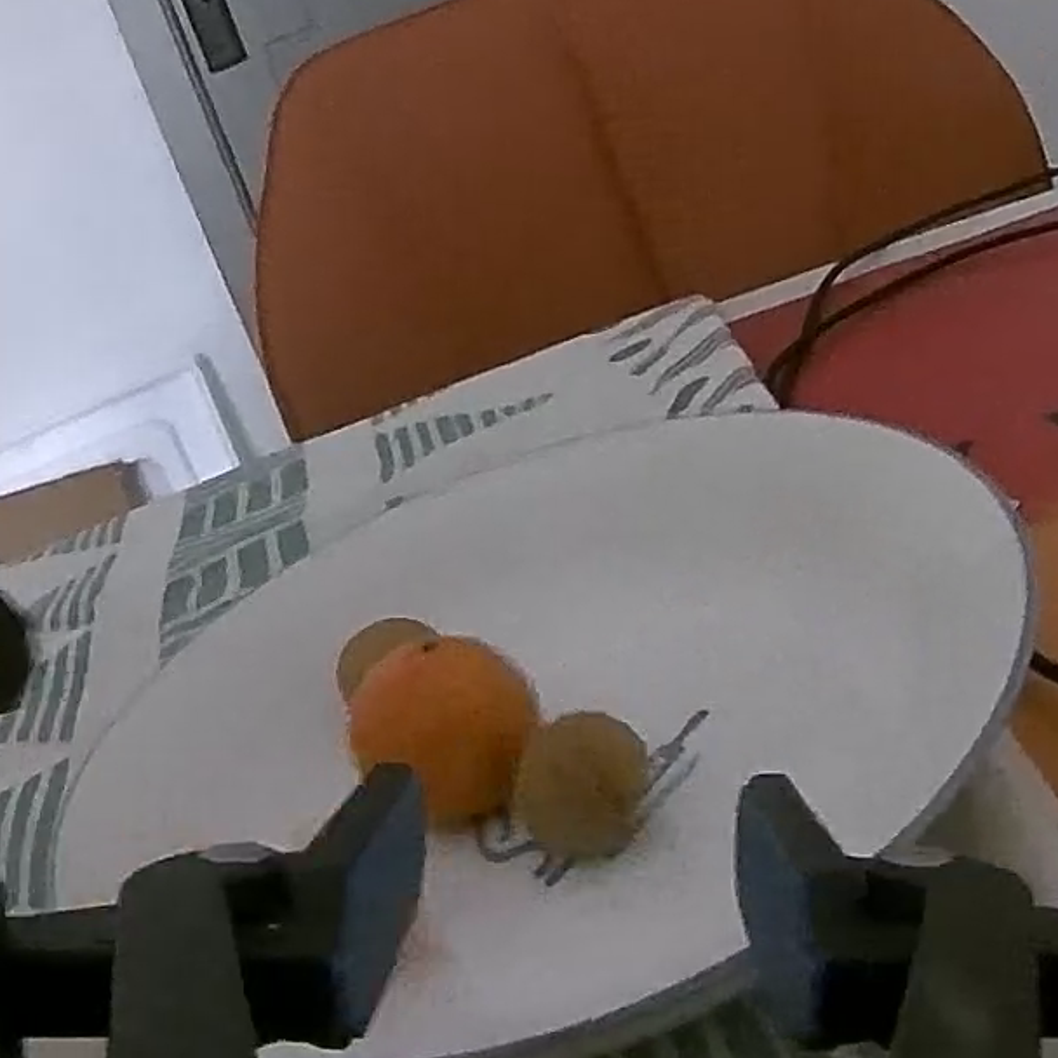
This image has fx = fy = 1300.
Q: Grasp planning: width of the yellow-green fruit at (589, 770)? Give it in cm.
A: That'd be about 2.4 centimetres.
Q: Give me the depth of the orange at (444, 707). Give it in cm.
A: Maybe 25.9 centimetres.
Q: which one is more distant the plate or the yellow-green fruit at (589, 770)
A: Probably the plate.
